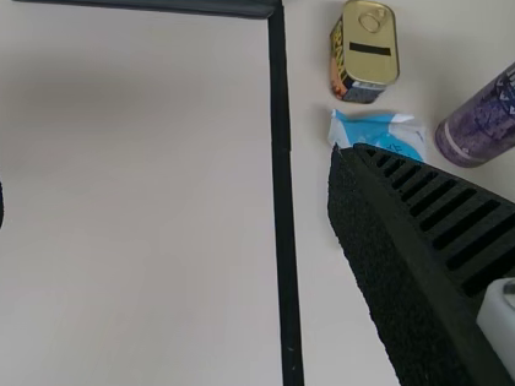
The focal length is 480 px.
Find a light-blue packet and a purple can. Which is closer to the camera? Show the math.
Light-blue packet: at (381, 134), depth ≈ 44.1 cm
Purple can: at (511, 108), depth ≈ 38.9 cm
Comparison: 38.9 < 44.1
Closer to the camera: purple can
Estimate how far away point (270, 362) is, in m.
0.393
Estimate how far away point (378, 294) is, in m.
0.086
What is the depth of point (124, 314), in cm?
40.0
